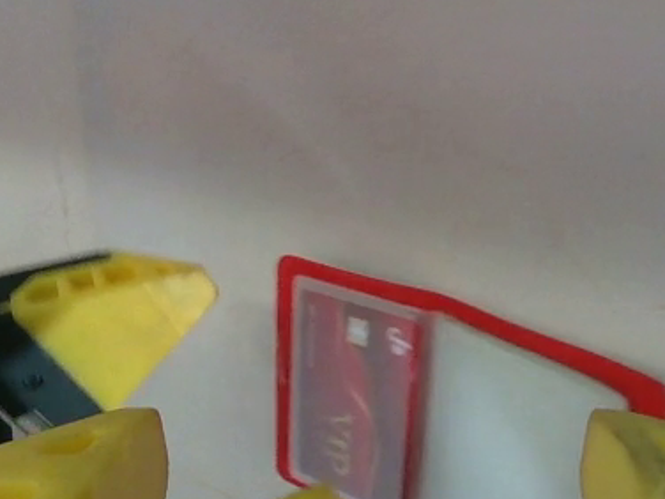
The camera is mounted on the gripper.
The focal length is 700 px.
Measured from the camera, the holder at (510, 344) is 23.4 centimetres away.
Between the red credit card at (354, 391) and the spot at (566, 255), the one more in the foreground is the spot at (566, 255).
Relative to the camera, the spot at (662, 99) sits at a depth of 18.2 centimetres.
